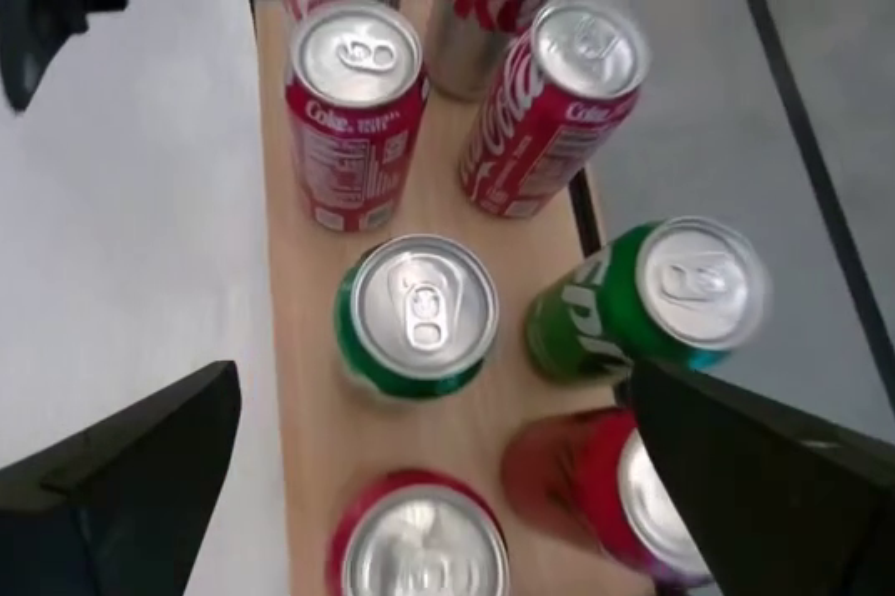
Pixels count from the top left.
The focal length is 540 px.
Centering the tool tip on the red cola can seen at (581, 483) calls for a sideways translation of 6.7 centimetres to the right.
In the end effector's own frame, reaching the red Coca-Cola can seen at (560, 101) takes a move of 6.7 centimetres to the right, 5.5 centimetres up and 15.1 centimetres forward.
The up/down move of the end effector in its own frame that lines it up with the red cola can seen at (581, 483) is 8.3 centimetres down.
